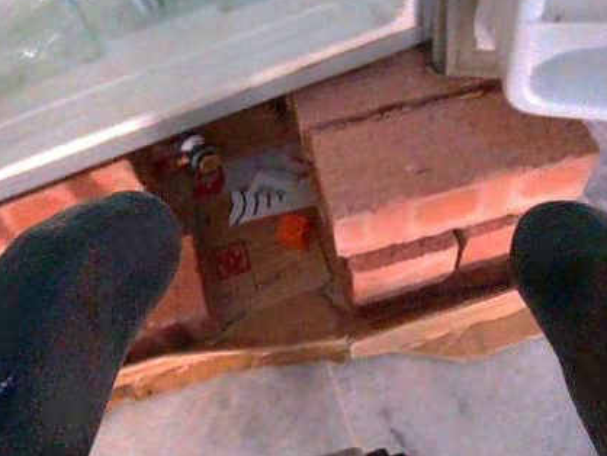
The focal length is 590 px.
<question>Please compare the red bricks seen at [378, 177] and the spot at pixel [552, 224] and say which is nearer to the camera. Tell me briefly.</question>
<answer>That would be the spot at pixel [552, 224].</answer>
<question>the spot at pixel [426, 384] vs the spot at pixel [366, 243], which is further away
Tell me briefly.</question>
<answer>The spot at pixel [426, 384] is further.</answer>
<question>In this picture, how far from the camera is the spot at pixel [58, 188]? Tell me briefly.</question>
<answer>Around 0.485 m.</answer>
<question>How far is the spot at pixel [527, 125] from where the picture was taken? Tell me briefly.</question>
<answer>It's 0.430 m away.</answer>
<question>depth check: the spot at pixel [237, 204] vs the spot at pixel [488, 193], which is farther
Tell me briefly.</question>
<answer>The farther one is the spot at pixel [237, 204].</answer>
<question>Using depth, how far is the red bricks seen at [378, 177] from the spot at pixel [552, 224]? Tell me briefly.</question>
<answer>I get 0.343 m.</answer>
